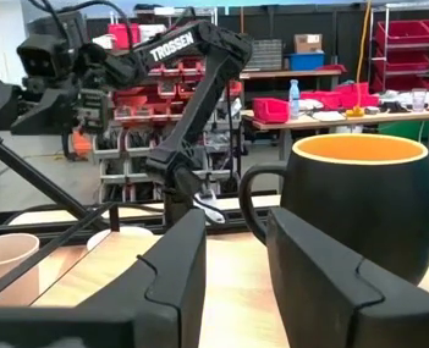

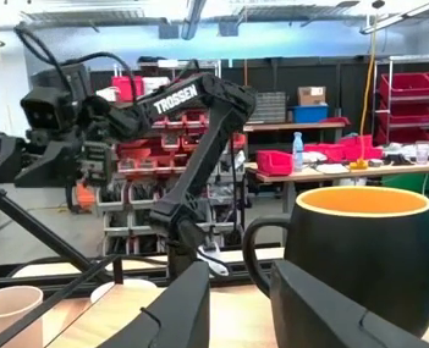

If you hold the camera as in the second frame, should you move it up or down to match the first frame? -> Down.
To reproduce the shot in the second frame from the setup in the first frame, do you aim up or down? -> Up.
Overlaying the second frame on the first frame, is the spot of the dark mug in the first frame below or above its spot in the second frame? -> Above.
